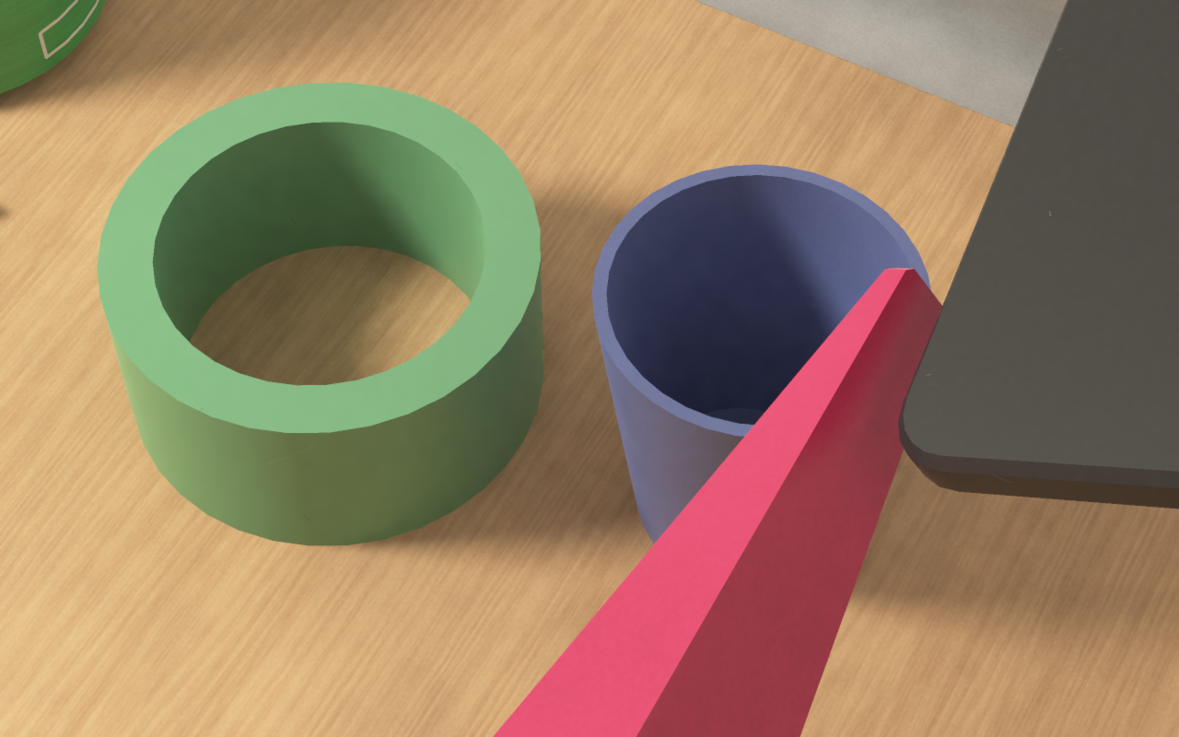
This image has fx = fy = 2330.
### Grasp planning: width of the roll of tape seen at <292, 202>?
About 9.8 cm across.

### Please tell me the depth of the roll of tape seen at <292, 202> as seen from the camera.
That's 57.5 cm.

